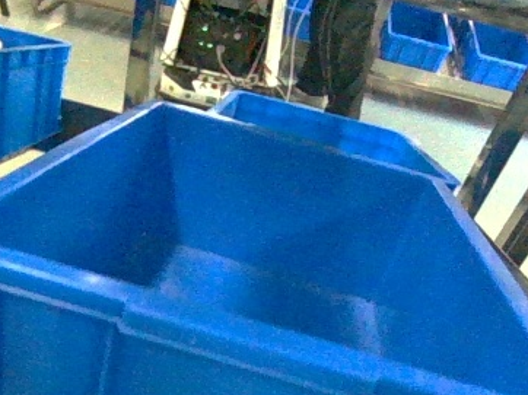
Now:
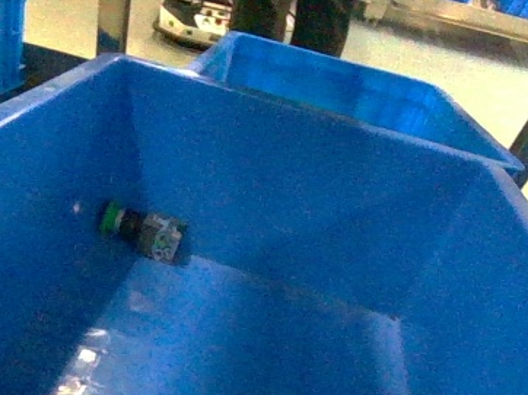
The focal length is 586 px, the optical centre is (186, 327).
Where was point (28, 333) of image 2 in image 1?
hidden
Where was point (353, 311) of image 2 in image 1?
[338, 295]
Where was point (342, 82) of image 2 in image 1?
[325, 131]
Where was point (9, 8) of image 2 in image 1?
[54, 70]
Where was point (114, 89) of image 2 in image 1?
[157, 126]
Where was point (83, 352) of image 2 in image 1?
hidden
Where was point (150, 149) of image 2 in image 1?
[181, 171]
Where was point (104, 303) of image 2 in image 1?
[149, 281]
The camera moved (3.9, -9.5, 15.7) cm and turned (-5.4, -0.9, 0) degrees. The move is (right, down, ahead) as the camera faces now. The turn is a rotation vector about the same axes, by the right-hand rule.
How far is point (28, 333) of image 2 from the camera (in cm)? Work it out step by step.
Same point in image 1: hidden, so can't triangulate
Depth: about 45.1 cm
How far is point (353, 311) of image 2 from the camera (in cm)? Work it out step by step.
Same point in image 1: (338, 295)
Lens distortion: small
Corrected for the turn = (338, 295) rotated by (5.4, 0.9, 0) degrees = (349, 239)
Parallax in y = 239 - 311 = -72 px
Pixels from centre = 239 - 327 = -88 px
Depth = (focal length * move down - pixels from centre * move ahead) / parallax = (586 * (-9.5) - (-88) * 15.7) / (-72) = (-5567 - (-1381.6)) / (-72) = -4185.4 / (-72) = 58.1 cm
